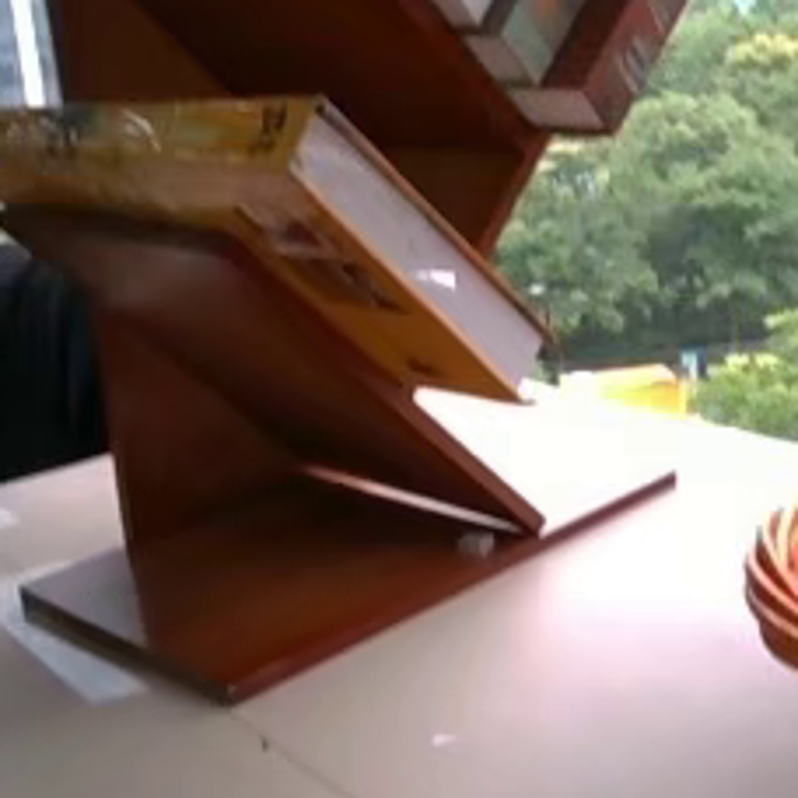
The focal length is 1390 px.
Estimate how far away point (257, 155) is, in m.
0.454
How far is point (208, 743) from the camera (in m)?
0.508
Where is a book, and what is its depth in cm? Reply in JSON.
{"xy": [267, 173], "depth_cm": 45.8}
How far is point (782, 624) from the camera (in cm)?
39.9
